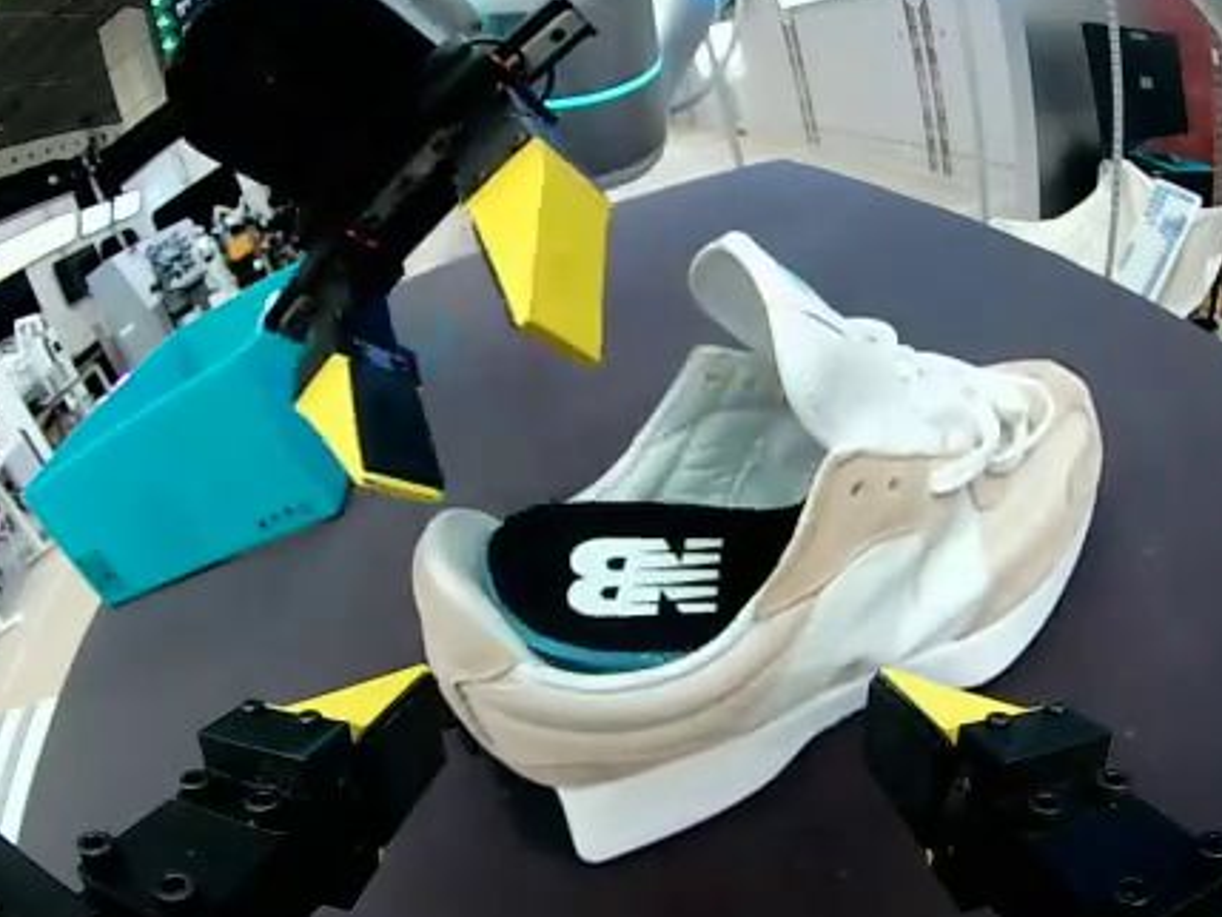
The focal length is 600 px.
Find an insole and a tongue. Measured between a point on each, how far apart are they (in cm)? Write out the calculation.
Insole: pixel (611, 585), depth ≈ 15.9 cm
Tongue: pixel (844, 391), depth ≈ 13.8 cm
Difference across the image ≈ 7.6 cm
Depth difference = 15.9 − 13.8 = 2.1 cm
Total distance = √(difference across the image² + depth difference²) = √(7.6² + 2.1²) = 7.9 cm
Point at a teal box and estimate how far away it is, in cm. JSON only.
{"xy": [197, 465], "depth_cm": 33.7}
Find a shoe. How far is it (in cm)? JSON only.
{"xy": [838, 505], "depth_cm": 13.5}
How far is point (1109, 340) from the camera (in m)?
0.331
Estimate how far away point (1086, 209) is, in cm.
114.0
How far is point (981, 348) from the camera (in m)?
0.359
